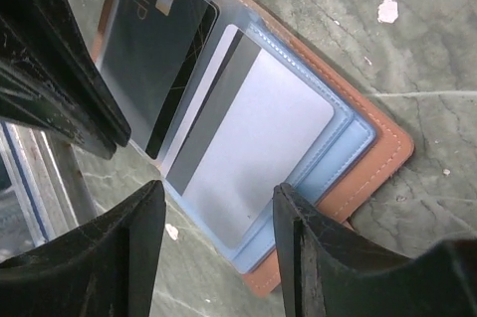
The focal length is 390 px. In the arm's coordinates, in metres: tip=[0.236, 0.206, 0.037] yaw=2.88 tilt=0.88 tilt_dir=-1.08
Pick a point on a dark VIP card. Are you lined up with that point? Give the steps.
Dark VIP card: pixel (154, 45)
Spot straight below the gripper: (250, 173)
Offset right in the picture ≈ -0.054 m
Offset up in the picture ≈ 0.050 m
Picture right, in the arm's axes = (cos(yaw), sin(yaw)) = (cos(2.88), sin(2.88)) = (-0.966, 0.259)
Picture up, in the arm's axes = (-sin(yaw), cos(yaw)) = (-0.259, -0.966)
Move = offset right × picture right + offset up × picture up = -0.054 × (-0.966, 0.259) + 0.050 × (-0.259, -0.966) = (0.039, -0.062) m
New position = tip + move = (0.236, 0.206) + (0.039, -0.062) = (0.275, 0.144) m
Distance to move = √(0.039² + (-0.062)²) = 0.073 m
Lined up (within 0.02 m)? 0.073 ≥ 0.02, so no
